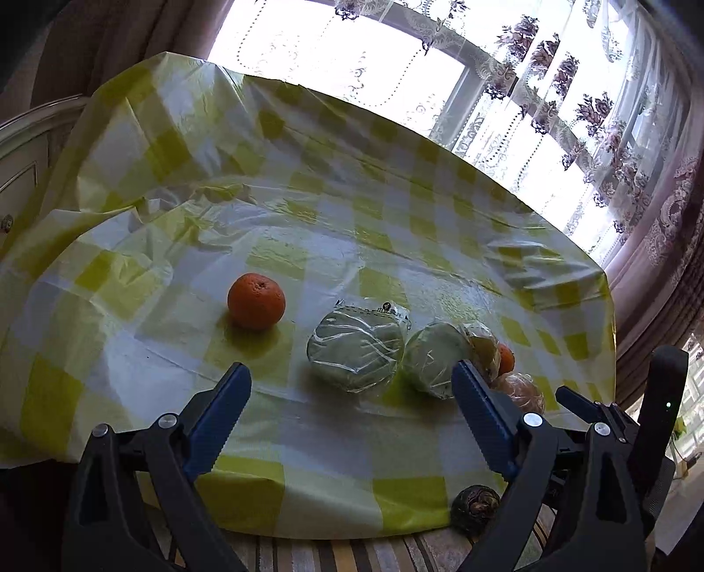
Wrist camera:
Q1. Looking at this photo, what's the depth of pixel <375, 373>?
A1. Roughly 155 millimetres.

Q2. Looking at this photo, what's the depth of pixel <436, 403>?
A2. Roughly 201 millimetres.

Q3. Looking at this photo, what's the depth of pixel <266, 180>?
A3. Roughly 390 millimetres.

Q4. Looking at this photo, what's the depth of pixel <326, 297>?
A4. Roughly 247 millimetres.

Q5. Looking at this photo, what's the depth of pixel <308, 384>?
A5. Roughly 172 millimetres.

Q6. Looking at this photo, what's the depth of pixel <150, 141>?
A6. Roughly 207 millimetres.

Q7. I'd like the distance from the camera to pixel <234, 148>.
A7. Roughly 362 millimetres.

